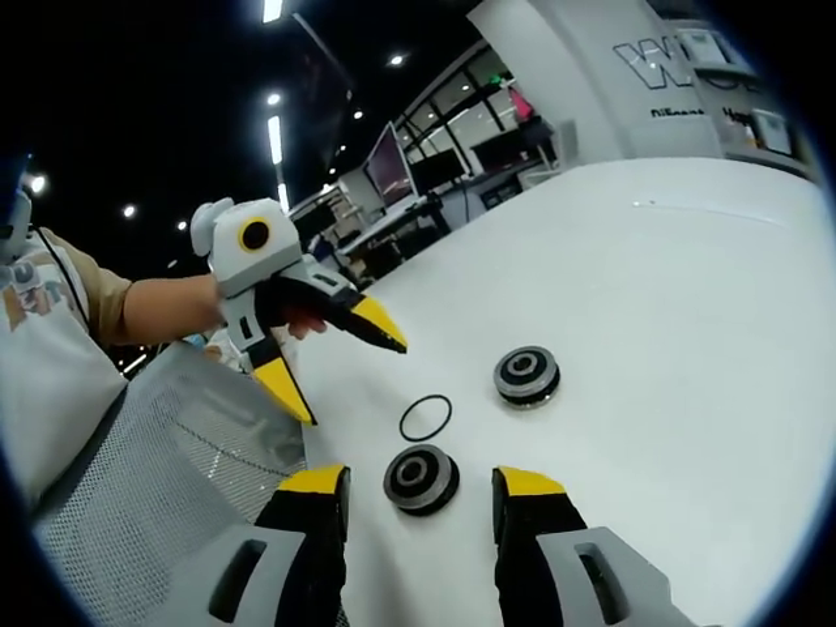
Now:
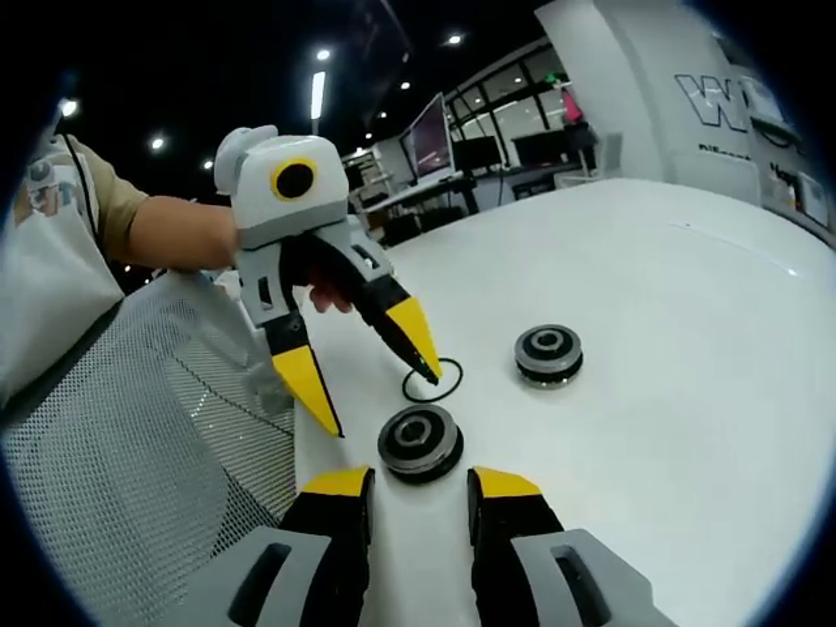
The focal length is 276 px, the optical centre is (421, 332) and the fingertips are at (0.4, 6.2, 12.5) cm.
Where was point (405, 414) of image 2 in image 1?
[403, 456]
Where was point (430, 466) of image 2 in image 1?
[431, 500]
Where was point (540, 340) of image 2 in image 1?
[515, 366]
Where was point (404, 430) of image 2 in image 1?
[403, 471]
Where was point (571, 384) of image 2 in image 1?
[553, 399]
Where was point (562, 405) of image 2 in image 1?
[548, 421]
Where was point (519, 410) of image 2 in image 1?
[507, 433]
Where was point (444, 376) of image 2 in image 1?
[435, 413]
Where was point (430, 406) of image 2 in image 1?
[425, 446]
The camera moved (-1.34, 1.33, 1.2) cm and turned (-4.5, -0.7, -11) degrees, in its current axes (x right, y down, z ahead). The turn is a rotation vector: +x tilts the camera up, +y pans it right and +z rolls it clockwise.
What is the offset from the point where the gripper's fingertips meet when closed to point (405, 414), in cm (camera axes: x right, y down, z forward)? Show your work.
In image 1: (403, 456)
Lens distortion: too large to triangulate
Depth by eye: about 14.5 cm
Right of the camera: about -0.8 cm
Down from the camera: about 4.5 cm
From the fingertips = (right, down, depth) - fingertips = (-0.8, 4.5, 14.5) - (0.4, 6.2, 12.5) = (-1.2, -1.7, 2.0) cm
Would closing now pinch that exact spot? no
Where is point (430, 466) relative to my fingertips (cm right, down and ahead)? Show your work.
In image 1: (431, 500)
Lens distortion: too large to triangulate
Depth by eye: about 11.8 cm
Right of the camera: about 0.4 cm
Down from the camera: about 6.3 cm
From the fingertips = (right, down, depth) - fingertips = (0.4, 6.3, 11.8) - (0.4, 6.2, 12.5) = (0.0, 0.1, -0.7) cm
Would closing now pinch that exact spot? yes
